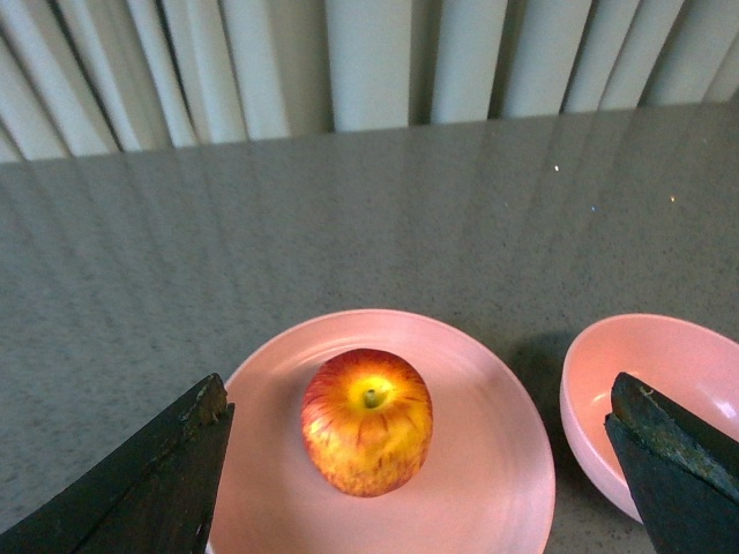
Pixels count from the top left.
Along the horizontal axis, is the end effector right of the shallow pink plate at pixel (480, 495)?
no
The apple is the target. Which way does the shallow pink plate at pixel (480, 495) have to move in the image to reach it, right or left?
left
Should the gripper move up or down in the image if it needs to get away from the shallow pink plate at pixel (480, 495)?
up
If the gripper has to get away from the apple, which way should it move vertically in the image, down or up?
up
